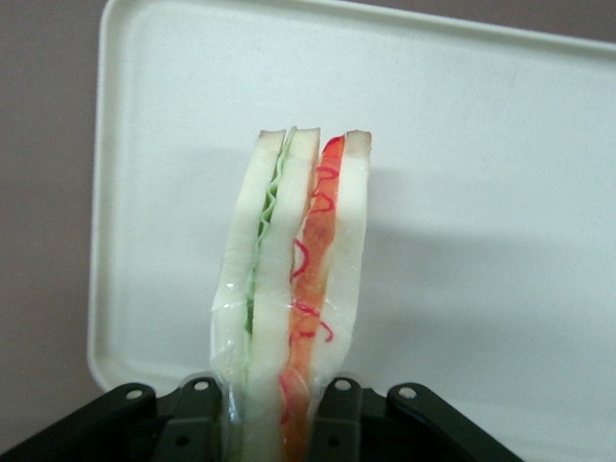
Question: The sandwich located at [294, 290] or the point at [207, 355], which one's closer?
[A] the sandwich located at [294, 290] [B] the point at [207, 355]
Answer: A

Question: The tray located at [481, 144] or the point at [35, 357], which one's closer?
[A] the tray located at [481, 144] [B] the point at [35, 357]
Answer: A

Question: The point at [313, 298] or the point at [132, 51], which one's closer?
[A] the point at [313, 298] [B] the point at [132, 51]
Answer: A

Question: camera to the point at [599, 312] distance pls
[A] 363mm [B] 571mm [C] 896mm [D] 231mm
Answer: D

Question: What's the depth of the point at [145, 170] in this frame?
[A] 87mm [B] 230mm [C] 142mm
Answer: B

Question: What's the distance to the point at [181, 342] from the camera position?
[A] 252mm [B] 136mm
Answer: A

